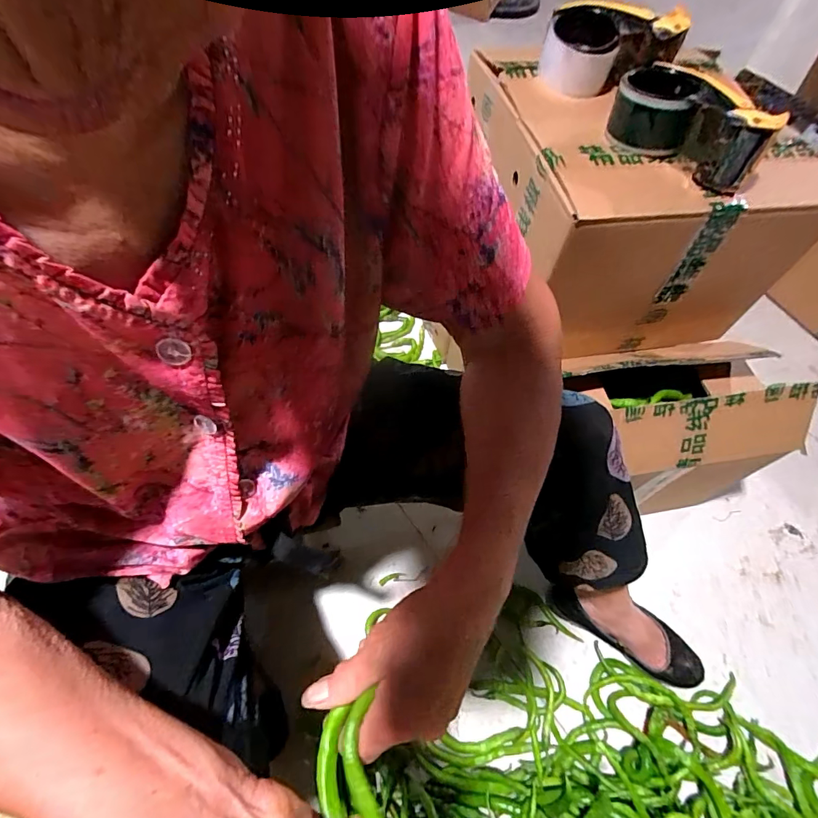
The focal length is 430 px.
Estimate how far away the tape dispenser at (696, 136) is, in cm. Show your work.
Opposite edges: (619, 82), (762, 156)
True size: about 17.2 cm
Size in the image = sqrt((762 - 619)^2 + (156 - 82)^2) = 161 px
Depth = focal length * true size / size in the image = 430 * 17.2 / 161 = 45.9 cm
